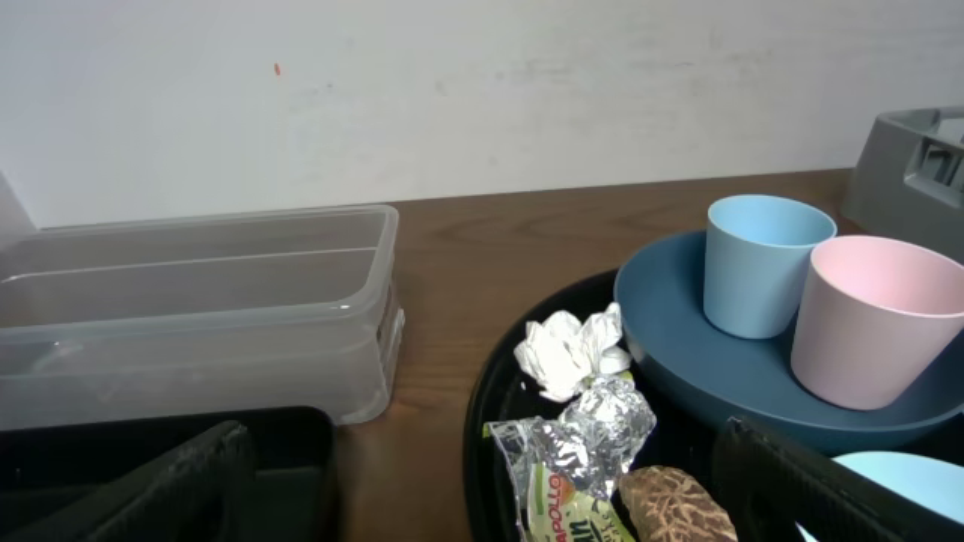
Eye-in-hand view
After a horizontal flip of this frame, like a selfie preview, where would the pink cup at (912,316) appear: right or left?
left
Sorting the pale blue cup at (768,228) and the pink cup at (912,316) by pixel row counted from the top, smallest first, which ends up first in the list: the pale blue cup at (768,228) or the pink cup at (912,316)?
the pale blue cup
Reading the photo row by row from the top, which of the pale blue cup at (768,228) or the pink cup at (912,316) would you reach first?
the pale blue cup
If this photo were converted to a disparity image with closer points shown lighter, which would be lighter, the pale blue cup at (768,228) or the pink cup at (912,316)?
the pink cup
